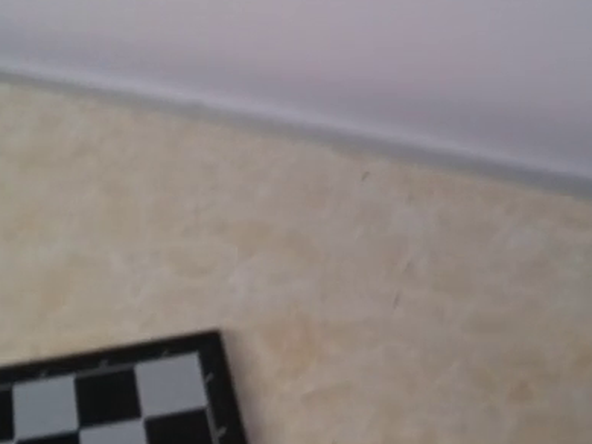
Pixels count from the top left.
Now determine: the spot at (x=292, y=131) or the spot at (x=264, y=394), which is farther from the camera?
The spot at (x=292, y=131).

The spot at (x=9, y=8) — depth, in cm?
It's about 57.2 cm away.

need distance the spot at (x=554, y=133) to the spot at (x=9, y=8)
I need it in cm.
Just about 41.9 cm.

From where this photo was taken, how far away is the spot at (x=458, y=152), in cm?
The camera is 55.3 cm from the spot at (x=458, y=152).

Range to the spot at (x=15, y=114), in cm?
About 55.3 cm.

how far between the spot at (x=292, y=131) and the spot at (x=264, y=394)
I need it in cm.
Close to 22.3 cm.

